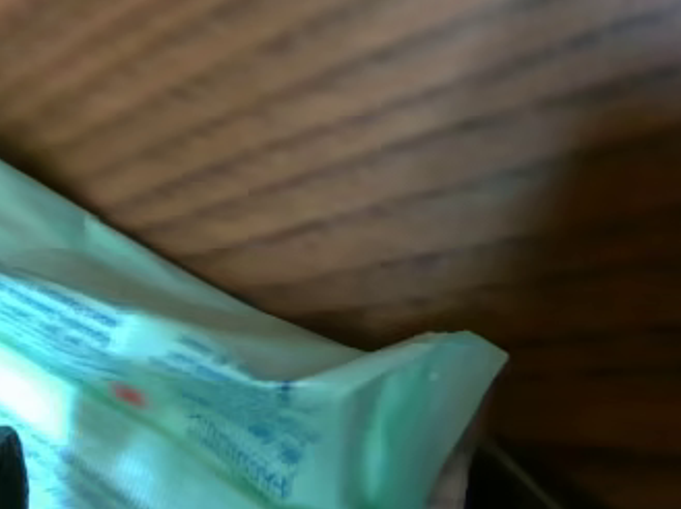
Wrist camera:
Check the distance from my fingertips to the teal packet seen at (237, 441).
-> 0.4 centimetres.
